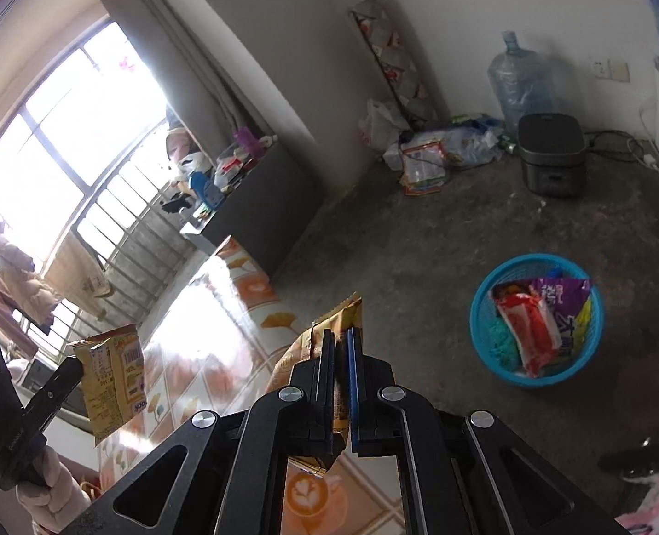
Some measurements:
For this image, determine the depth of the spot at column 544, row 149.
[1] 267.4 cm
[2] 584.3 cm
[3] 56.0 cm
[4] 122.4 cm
[3] 56.0 cm
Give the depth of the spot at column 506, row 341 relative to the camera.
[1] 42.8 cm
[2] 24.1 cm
[1] 42.8 cm
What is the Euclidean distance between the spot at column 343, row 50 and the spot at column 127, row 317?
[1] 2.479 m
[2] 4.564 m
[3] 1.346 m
[1] 2.479 m
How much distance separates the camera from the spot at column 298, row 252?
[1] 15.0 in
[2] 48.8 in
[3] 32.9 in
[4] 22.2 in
[2] 48.8 in
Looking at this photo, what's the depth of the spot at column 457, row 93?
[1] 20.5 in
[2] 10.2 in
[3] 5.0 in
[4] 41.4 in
[4] 41.4 in
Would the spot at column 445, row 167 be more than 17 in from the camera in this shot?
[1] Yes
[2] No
[1] Yes
